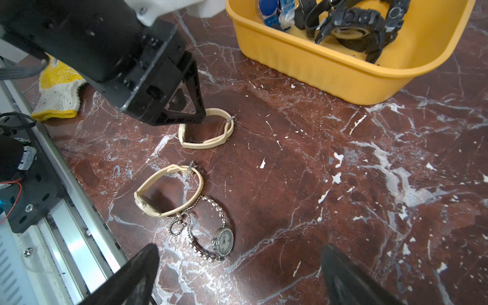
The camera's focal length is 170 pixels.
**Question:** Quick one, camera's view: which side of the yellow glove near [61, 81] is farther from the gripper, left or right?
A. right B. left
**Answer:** B. left

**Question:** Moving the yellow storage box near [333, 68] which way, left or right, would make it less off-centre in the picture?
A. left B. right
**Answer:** A. left

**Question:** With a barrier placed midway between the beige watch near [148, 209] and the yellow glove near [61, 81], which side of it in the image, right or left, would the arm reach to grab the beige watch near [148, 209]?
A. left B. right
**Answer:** B. right

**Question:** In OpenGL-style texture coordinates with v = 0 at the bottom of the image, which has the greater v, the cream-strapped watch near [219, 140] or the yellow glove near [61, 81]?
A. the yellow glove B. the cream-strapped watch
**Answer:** A. the yellow glove

